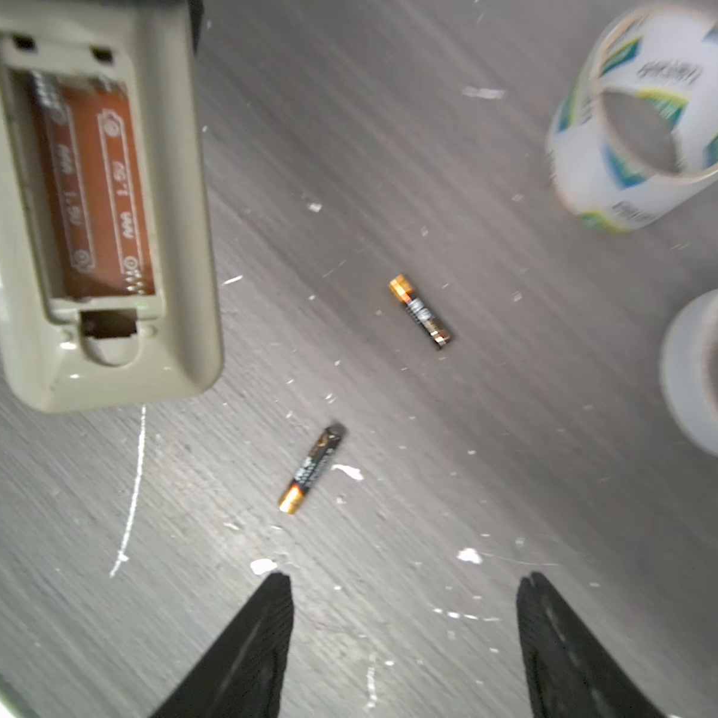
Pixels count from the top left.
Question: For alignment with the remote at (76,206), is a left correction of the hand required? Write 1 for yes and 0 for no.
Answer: 1

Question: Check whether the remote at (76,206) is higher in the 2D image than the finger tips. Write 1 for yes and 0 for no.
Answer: 1.

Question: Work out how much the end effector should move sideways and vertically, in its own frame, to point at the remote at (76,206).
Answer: Left 7.6 cm / up 7.6 cm.

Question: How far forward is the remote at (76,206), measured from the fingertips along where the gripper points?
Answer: ~3.9 cm.

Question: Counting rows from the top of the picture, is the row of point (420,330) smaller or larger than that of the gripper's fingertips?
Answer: Smaller.

